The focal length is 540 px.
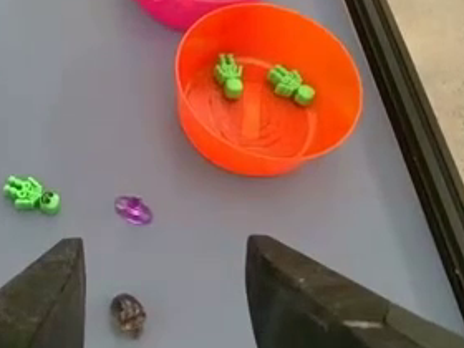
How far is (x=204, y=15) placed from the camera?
1.243 feet

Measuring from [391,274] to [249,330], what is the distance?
0.101m

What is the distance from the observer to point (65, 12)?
0.383m

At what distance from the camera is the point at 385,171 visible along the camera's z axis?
1.294 ft

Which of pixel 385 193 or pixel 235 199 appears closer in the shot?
pixel 235 199

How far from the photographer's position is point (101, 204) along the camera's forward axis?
12.82 inches

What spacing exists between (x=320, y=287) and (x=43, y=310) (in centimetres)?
4.1

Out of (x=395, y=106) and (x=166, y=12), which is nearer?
(x=166, y=12)

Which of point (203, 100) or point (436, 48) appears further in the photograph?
point (436, 48)

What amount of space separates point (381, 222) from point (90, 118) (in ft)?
0.662

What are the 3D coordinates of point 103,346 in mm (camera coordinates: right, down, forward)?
(-71, 96, 290)

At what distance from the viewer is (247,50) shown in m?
0.394

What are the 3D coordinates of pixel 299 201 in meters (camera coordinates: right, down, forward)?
(0.041, 0.018, 0.366)

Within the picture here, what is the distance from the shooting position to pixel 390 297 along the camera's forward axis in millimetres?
353

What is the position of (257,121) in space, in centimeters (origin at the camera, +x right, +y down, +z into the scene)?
(1.5, -3.6, 38.1)

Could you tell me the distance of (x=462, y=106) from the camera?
1.595 m

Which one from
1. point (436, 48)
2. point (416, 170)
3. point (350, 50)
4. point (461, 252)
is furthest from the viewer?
point (436, 48)

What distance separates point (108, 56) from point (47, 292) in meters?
0.322

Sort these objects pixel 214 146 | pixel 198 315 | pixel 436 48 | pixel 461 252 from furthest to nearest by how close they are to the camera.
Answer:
pixel 436 48 > pixel 461 252 > pixel 214 146 > pixel 198 315

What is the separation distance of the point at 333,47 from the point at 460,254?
0.151 metres

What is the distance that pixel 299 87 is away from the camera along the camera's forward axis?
1.282 feet

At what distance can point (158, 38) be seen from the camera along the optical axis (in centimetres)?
39.4

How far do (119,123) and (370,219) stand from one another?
0.174 m
